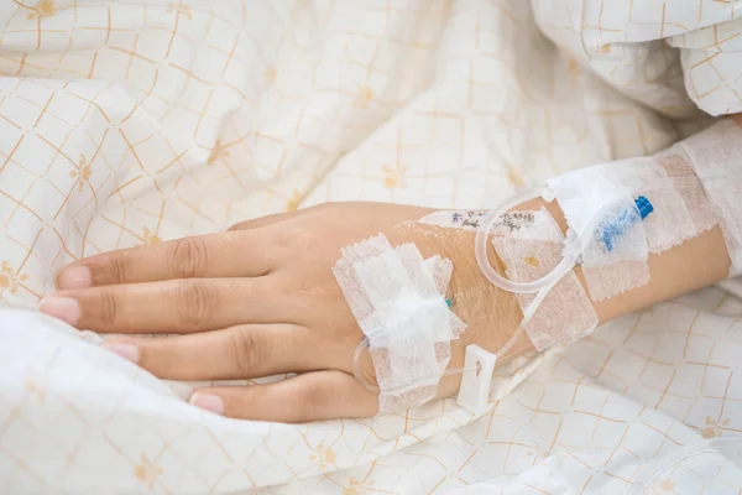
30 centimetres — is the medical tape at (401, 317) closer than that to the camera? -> No.
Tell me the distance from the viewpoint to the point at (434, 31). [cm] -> I'd estimate 48.8 centimetres.
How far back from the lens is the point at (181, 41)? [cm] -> Roughly 44.1 centimetres from the viewpoint.
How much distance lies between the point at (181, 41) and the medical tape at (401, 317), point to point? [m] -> Looks like 0.145 metres.
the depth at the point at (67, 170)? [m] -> Its depth is about 0.403 metres.
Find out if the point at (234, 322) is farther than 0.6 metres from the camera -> No.
